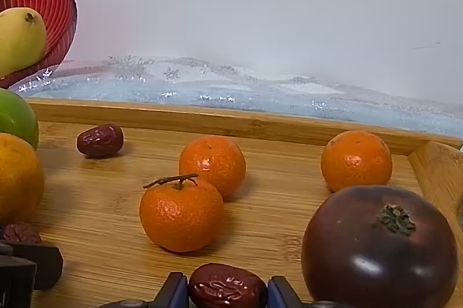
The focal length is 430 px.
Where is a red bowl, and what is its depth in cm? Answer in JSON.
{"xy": [57, 5], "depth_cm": 46.8}
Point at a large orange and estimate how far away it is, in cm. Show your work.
Position in the image: (355, 156)
Endpoints: (321, 164), (390, 153)
Apparent size = √((390 - 321)² + (164 - 153)²) = 70 px
Actual size ≈ 4.0 cm
Depth = focal length × actual size / apparent size = 430 × 4.0 / 70 = 24.6 cm
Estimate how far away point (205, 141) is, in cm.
23.5
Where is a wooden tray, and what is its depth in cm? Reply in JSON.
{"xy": [88, 211], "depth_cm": 22.6}
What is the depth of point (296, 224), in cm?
22.3
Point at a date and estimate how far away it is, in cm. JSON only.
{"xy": [227, 292], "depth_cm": 14.4}
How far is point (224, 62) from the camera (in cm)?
61.6
